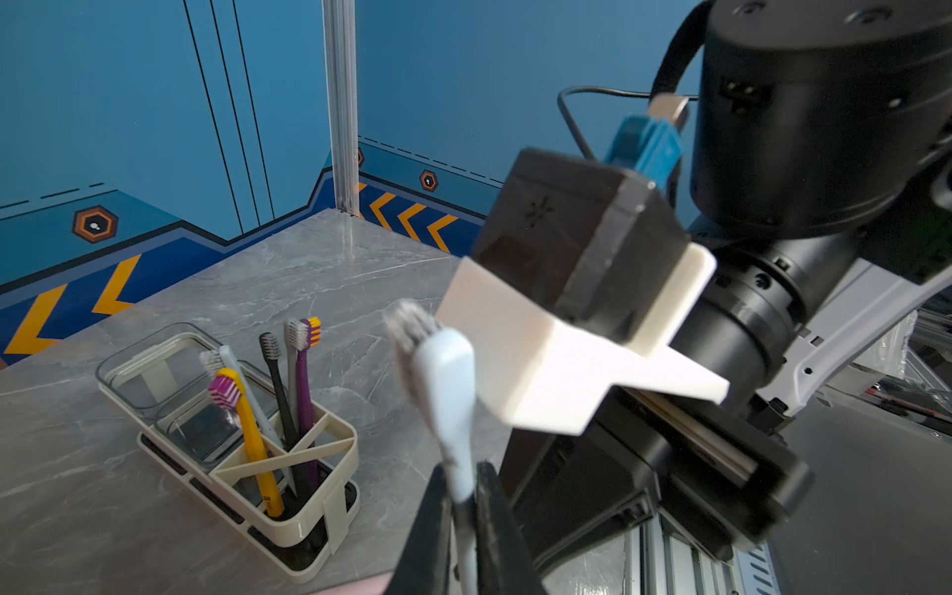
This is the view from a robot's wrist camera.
Question: What's the approach-axis offset to the holder near (337, 508) from the fingertips? Roughly is fine. Write numbers in words.
Answer: Eleven centimetres.

Question: The holder near (337, 508) sideways from the fingers: how far? Roughly is fine. Write numbers in words.
Answer: Left by eleven centimetres.

Question: Vertical misalignment, gripper frame, to the holder near (337, 508): how much and which way? Roughly is fine. Write numbers in words.
Answer: Down by eighteen centimetres.

